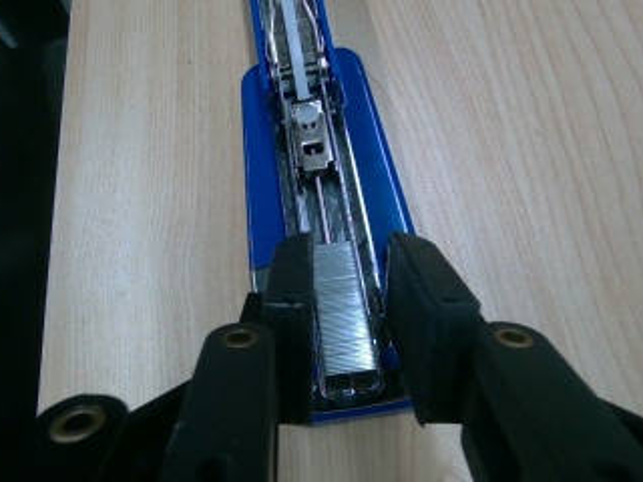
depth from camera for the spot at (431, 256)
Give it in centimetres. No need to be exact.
9 centimetres
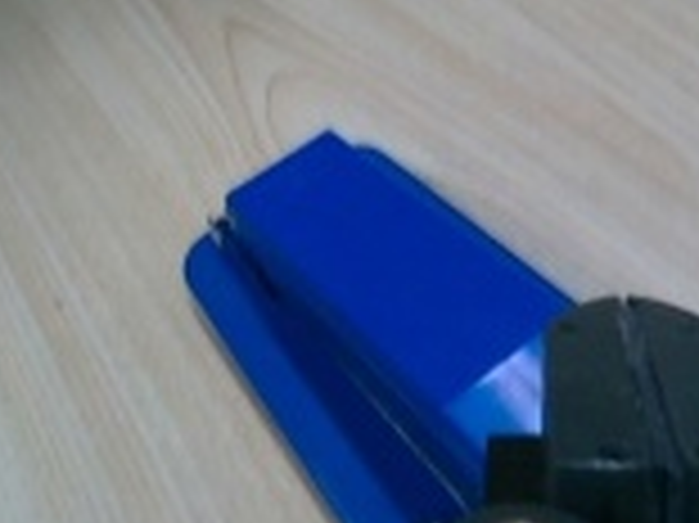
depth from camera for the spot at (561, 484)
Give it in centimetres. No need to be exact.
7 centimetres
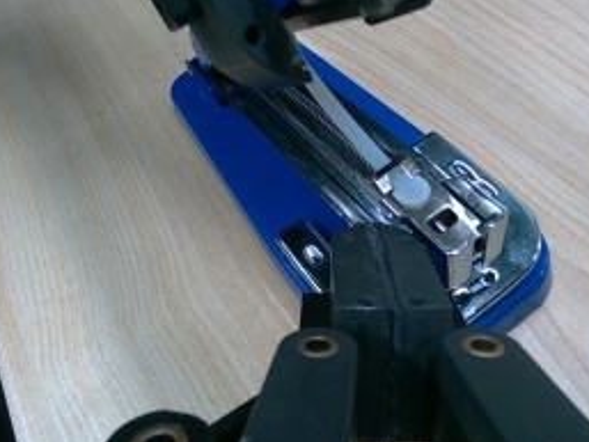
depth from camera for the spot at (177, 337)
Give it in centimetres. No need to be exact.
13 centimetres
